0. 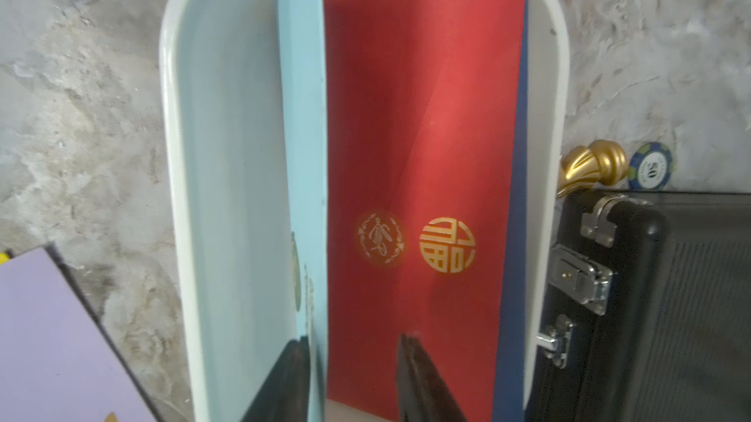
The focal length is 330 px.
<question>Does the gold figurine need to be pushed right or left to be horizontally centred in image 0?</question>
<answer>left</answer>
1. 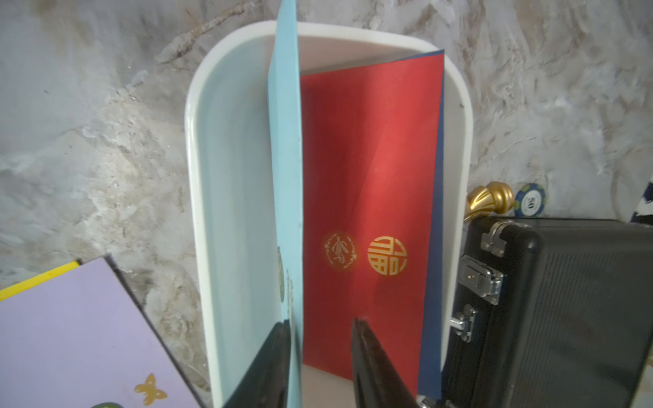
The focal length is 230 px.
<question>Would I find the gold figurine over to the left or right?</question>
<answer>right</answer>
